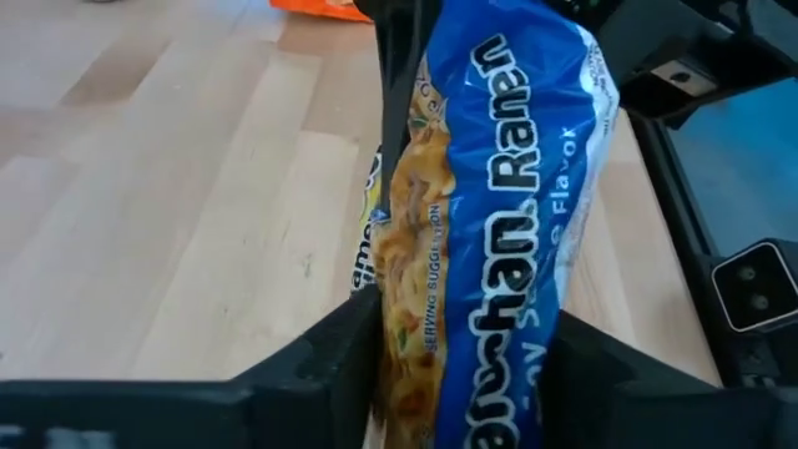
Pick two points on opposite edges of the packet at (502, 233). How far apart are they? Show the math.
Physical size ~ 4.0 cm
Endpoints: (391, 208), (575, 250)
Size in pixels = sqrt((575 - 391)**2 + (250 - 208)**2) = 189 px
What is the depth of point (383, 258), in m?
0.098
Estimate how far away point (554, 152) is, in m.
0.074
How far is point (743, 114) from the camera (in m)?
1.749
